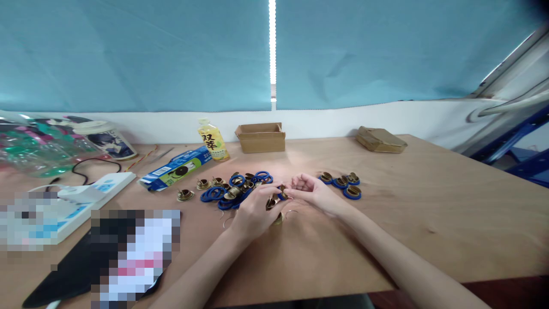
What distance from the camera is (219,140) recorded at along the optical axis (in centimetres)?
44.9

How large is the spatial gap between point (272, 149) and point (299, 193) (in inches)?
12.62

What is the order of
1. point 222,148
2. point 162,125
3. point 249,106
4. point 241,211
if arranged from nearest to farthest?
point 241,211 → point 222,148 → point 249,106 → point 162,125

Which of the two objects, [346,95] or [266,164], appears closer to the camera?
[266,164]

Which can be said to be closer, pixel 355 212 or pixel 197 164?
pixel 355 212

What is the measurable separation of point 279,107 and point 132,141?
2.424 ft

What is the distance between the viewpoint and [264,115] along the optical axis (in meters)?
0.663

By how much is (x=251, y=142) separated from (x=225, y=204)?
0.282 metres

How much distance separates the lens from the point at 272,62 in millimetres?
472

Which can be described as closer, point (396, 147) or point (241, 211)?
point (241, 211)

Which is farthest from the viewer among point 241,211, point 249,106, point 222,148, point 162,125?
point 162,125

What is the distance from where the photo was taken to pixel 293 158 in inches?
20.41

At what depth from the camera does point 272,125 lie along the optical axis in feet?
1.861

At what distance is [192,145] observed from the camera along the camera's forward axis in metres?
0.642

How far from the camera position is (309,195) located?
246 millimetres

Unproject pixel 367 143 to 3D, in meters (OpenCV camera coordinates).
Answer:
(0.371, -0.051, 0.570)

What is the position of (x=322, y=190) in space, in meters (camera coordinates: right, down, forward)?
(0.082, 0.096, 0.260)

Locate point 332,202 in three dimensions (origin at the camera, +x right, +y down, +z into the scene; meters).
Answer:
(0.095, 0.121, 0.247)

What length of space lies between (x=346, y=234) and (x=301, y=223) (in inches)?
3.60

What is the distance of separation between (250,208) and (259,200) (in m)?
0.022

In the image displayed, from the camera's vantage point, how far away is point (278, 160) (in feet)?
1.681

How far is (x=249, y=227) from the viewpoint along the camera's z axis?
0.704 feet

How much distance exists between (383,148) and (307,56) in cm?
51.6
